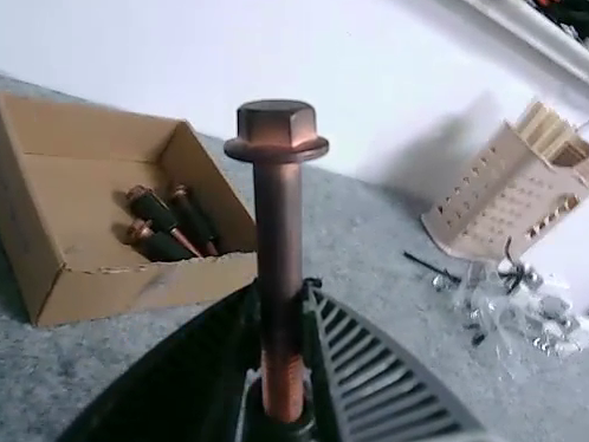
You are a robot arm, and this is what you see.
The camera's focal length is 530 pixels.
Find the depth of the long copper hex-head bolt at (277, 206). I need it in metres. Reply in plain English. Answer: The camera is separated from the long copper hex-head bolt at (277, 206) by 0.107 metres.
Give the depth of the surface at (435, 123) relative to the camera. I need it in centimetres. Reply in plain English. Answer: In camera coordinates, the surface at (435, 123) has a depth of 65.2 centimetres.
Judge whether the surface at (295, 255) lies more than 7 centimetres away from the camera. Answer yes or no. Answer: yes
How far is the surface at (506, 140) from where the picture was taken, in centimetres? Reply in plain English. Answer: The surface at (506, 140) has a depth from the camera of 60.7 centimetres.
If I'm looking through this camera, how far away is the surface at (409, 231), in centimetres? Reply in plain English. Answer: In this image, the depth of the surface at (409, 231) is roughly 64.0 centimetres.
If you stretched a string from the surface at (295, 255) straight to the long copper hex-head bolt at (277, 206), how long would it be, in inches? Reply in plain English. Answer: The distance from the surface at (295, 255) to the long copper hex-head bolt at (277, 206) is 0.5 inches.
